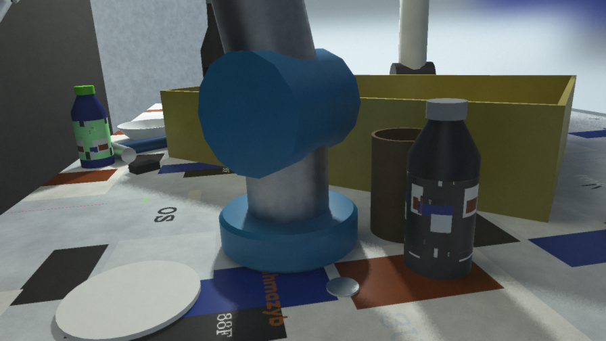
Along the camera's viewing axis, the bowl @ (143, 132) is 84.2 centimeters out.
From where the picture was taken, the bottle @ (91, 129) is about 66.9 centimeters away.
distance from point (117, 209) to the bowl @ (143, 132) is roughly 38.0 centimeters
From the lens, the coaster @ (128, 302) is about 30.3 centimeters away.
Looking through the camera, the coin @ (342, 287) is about 31.5 centimeters away.
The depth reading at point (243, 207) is 39.4 centimeters.
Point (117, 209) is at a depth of 49.8 centimeters.
